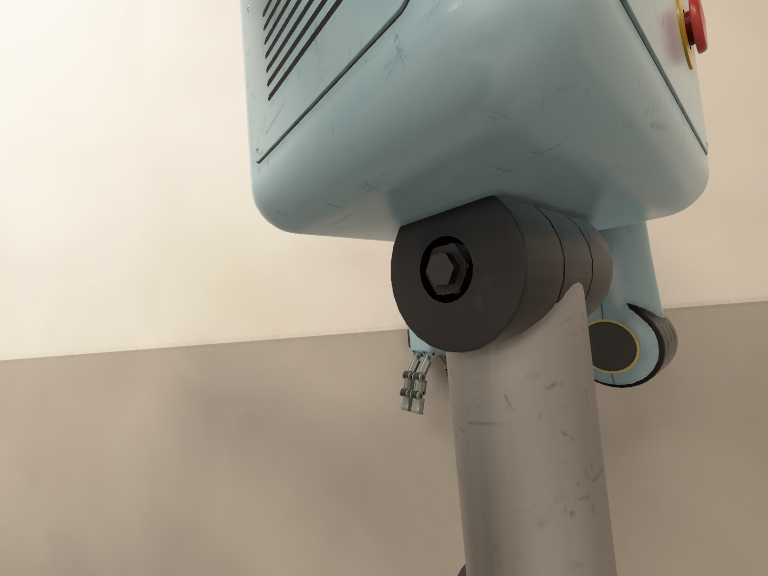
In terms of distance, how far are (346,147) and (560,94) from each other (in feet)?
0.258

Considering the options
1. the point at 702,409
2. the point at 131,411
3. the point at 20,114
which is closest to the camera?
the point at 702,409

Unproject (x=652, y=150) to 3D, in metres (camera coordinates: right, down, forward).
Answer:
(0.129, -0.066, 0.159)

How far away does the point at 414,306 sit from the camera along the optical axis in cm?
22.2

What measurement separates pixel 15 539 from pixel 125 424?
364 millimetres

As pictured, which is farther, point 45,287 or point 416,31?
point 45,287

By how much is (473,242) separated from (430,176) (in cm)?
5.7

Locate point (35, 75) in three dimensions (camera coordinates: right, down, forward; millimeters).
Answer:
(-839, -512, 798)

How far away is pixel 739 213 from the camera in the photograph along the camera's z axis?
25.78 inches

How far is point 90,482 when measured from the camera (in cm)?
73.5

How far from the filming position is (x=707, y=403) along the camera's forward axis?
2.102 ft

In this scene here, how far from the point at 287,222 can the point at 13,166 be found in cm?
103.9

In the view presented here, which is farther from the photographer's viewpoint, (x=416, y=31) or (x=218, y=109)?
(x=218, y=109)

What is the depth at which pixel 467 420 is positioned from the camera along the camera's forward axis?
219 millimetres

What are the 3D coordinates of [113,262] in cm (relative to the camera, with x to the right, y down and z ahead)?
(-61.9, -5.8, 75.9)

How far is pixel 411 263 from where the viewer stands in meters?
0.223

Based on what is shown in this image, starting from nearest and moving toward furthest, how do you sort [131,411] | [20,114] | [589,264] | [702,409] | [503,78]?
[503,78] → [589,264] → [702,409] → [131,411] → [20,114]

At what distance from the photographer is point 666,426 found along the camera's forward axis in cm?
64.5

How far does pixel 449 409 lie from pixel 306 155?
2.073 ft

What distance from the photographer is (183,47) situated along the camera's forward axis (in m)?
0.770

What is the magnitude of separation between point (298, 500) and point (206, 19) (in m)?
1.096

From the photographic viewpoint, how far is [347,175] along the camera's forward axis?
0.491 ft

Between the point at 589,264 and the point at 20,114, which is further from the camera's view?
the point at 20,114
